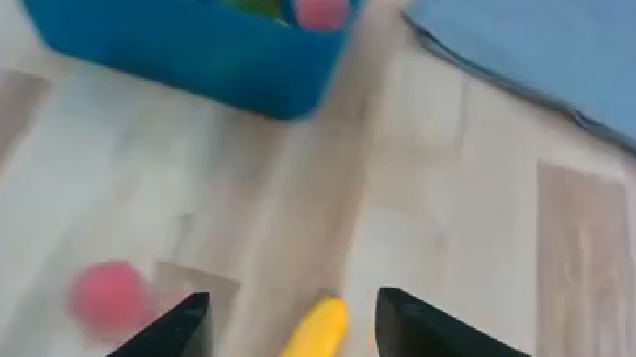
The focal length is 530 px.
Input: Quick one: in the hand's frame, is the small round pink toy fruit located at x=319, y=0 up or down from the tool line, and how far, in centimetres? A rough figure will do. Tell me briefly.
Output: Shift 7 centimetres up.
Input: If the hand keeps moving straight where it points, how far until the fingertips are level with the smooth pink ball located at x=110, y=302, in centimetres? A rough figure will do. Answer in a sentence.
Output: Along the gripper's pointing direction, the smooth pink ball located at x=110, y=302 lies ahead of the fingertips by 8 centimetres.
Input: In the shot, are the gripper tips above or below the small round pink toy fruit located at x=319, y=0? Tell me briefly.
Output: In the shot, the gripper tips are below the small round pink toy fruit located at x=319, y=0.
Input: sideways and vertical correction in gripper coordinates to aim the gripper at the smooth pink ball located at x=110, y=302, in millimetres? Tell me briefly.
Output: It's 62 millimetres to the left and 44 millimetres down.
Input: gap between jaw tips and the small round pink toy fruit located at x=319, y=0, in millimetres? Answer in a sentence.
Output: The gap from the gripper tips to the small round pink toy fruit located at x=319, y=0 is around 232 millimetres.
